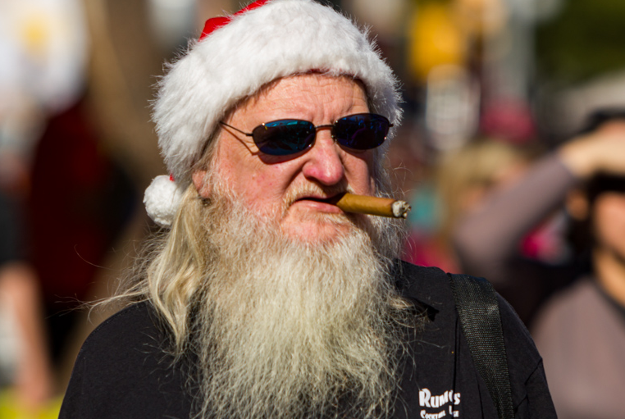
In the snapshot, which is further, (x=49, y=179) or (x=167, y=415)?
(x=49, y=179)

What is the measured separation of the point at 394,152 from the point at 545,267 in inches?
339

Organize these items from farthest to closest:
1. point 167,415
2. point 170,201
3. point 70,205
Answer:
point 70,205 → point 170,201 → point 167,415

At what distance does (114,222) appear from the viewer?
44.4 ft

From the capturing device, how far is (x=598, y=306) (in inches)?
267

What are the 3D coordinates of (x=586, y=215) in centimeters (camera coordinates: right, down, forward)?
(110, 2, 737)

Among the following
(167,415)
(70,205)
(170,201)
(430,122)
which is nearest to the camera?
(167,415)

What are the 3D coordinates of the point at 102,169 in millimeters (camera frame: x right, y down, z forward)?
(-1544, -296, 13508)

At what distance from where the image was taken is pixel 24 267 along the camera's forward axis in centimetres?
1020

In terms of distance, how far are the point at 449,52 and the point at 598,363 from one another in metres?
36.2

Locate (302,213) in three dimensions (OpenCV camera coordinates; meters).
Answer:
(-0.03, 0.01, 4.59)

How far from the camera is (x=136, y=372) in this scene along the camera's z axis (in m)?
4.44

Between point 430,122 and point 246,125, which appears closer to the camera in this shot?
point 246,125

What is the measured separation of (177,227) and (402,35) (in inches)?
1578

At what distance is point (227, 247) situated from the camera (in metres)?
4.81

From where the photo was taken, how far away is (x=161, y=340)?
458 centimetres

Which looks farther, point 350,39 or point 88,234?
point 88,234

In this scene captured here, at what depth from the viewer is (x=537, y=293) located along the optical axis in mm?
7050

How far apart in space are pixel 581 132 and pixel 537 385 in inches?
129

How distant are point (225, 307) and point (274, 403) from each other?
453 millimetres

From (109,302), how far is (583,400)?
2010 mm

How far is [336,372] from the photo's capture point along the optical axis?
14.4 ft

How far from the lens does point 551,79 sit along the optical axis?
57670 mm
